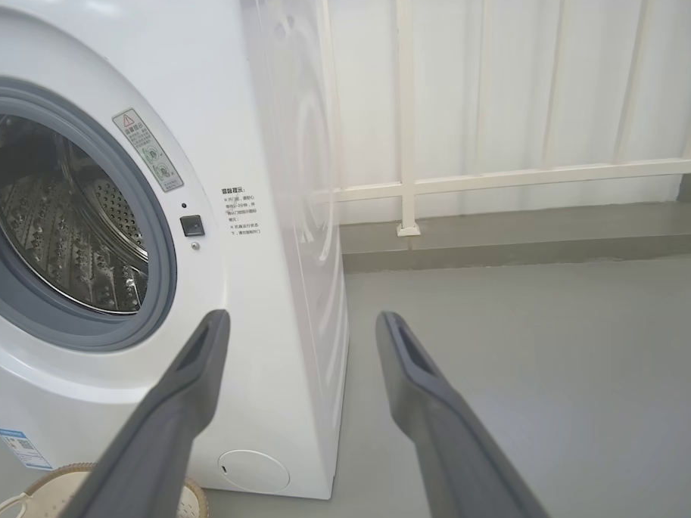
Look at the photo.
how far away is the white railing at (490, 180) from the camera in this shot
In mm, please. A rough figure will do. Just the number.
Answer: 1094
From the white railing at (490, 180), how far is pixel (70, 384) in mm? A rough figure will do. Just the number.
Answer: 1075
Is pixel (502, 394) farther from the camera than pixel (98, 20), or is it the other way around?
Answer: pixel (502, 394)
Report the depth value at pixel (70, 384). In mm, please. A rough figure will do. Just the number.
Answer: 471
Measured from the camera, is pixel (7, 424) farther than pixel (287, 119)? Answer yes or no.
Answer: Yes
what is distance of pixel (548, 172) to the camera
In mm, please. A rough figure will do. Just the number.
Answer: 1090
Pixel (285, 162) is how far from the camera in mm? A rough figure will do. Just the number.
Answer: 350
